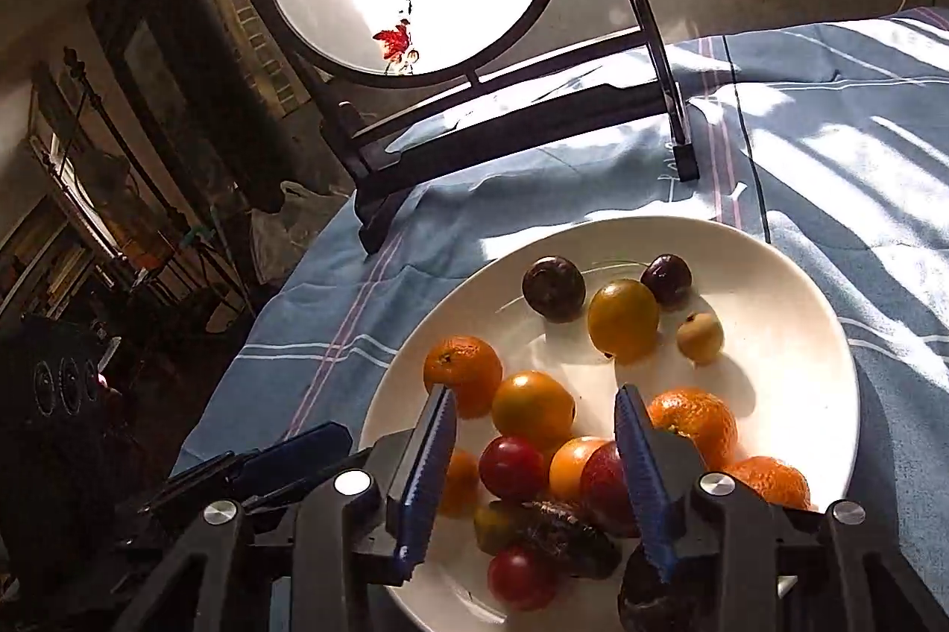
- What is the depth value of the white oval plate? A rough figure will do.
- Approximately 20 cm.
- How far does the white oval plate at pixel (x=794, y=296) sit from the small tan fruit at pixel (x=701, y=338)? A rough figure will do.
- They're about 5 cm apart.
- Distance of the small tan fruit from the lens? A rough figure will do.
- That's 21 cm.
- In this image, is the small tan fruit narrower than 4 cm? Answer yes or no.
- yes
